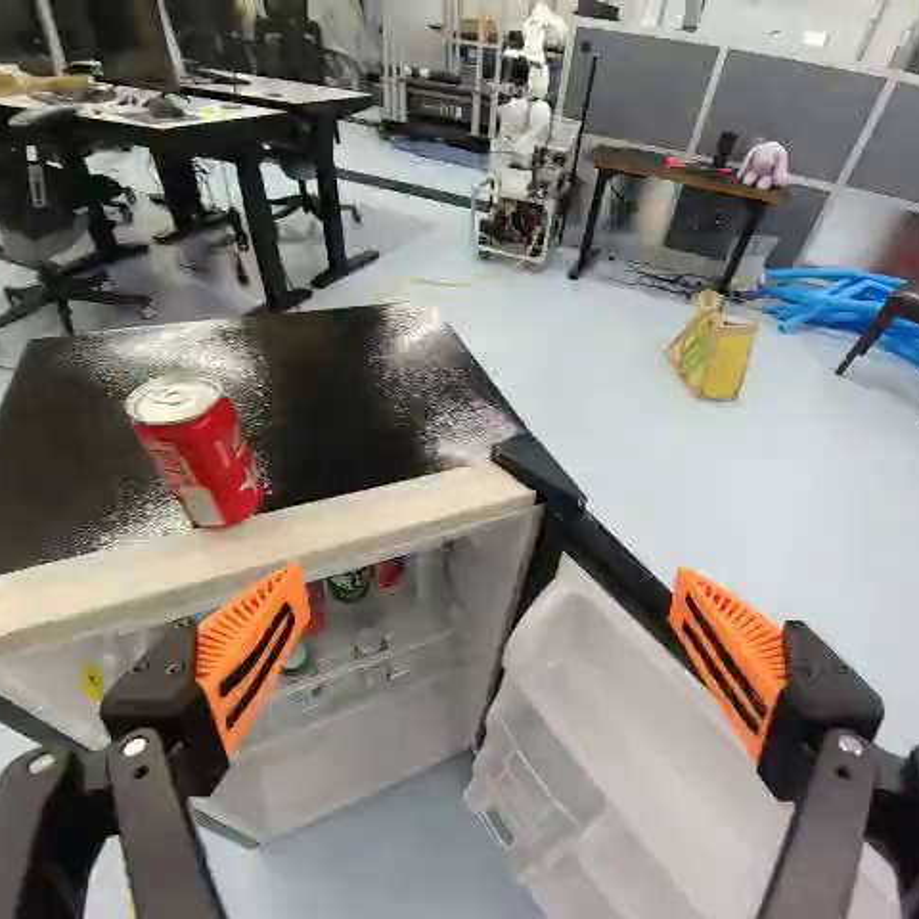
Operator: With the camera held level facing south, which way from centre lies the plush toy, east or west? Answer in JSON.
Robot: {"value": "west"}
Operator: To get the plush toy more centred, should the arm rotate the camera a bit left? Answer in JSON.
Robot: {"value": "no"}
